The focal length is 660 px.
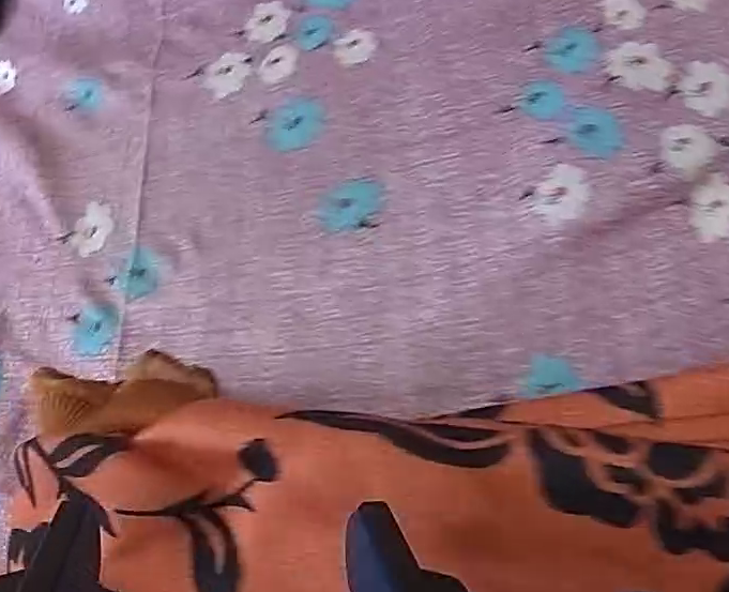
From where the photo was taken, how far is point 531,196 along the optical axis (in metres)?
0.206

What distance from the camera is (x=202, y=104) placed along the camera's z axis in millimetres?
275

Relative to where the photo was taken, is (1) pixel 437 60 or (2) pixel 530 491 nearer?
(2) pixel 530 491

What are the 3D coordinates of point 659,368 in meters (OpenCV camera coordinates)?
(0.085, 0.019, 0.172)

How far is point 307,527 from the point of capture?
144mm

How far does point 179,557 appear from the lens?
14.6cm

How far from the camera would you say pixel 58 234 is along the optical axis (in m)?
0.271

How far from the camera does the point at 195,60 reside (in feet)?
0.952

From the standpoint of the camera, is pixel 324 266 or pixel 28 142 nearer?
pixel 324 266

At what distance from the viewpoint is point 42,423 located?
0.174 metres

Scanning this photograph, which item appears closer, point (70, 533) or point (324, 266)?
point (70, 533)

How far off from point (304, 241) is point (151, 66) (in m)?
0.144

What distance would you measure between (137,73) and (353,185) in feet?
0.480

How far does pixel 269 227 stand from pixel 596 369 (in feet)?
0.406

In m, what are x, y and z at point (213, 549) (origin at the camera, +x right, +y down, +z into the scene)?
(-0.035, 0.061, 0.146)

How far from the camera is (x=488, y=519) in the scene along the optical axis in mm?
130

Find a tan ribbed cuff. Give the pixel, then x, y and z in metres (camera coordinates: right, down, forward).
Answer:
[123,396], at (-0.067, 0.028, 0.173)

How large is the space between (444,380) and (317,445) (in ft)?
0.182
